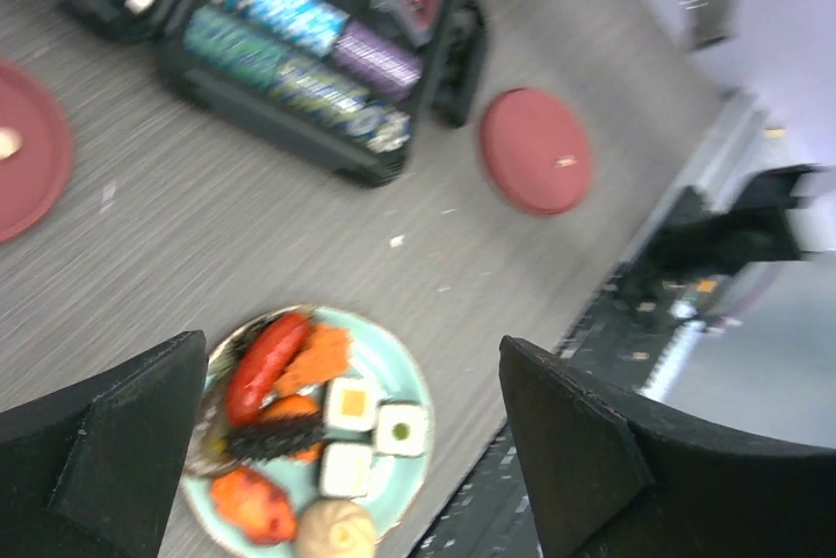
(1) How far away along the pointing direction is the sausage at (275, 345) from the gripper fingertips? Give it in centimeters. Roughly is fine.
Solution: 12 cm
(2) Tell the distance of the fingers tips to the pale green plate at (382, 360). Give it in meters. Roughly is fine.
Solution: 0.27 m
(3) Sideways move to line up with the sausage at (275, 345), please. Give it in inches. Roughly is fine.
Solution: left by 2 in
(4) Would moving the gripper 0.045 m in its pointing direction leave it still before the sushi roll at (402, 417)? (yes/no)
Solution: yes
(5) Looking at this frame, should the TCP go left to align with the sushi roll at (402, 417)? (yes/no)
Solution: no
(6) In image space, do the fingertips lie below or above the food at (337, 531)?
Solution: above
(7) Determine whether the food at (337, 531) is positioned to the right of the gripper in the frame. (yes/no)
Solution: no
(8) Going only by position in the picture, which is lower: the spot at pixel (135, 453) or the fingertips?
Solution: the spot at pixel (135, 453)
